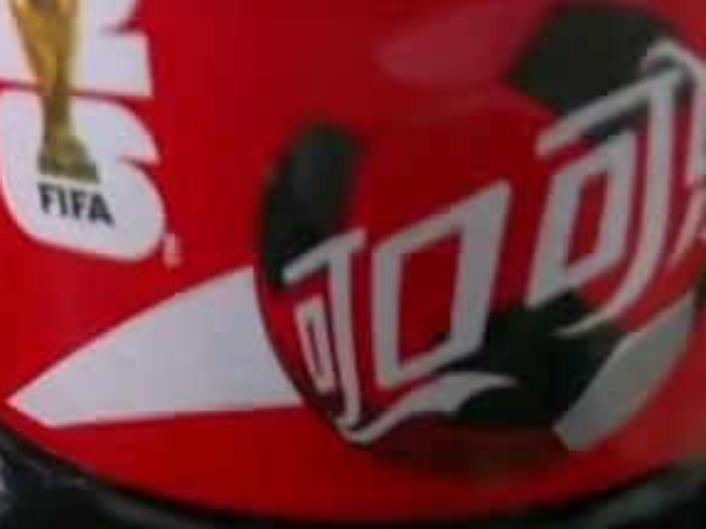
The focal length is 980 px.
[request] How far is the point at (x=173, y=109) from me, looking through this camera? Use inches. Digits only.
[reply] 2.2
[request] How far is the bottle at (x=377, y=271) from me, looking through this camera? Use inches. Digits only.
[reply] 2.3
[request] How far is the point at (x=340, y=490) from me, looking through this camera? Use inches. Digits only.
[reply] 2.3
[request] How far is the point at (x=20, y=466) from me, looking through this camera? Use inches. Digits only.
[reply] 2.5
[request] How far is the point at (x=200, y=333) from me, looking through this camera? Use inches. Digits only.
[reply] 2.2
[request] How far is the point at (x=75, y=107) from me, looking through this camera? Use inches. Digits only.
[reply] 2.2
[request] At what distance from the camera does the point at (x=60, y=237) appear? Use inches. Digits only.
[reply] 2.3
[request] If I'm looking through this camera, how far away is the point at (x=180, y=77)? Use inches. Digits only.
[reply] 2.2
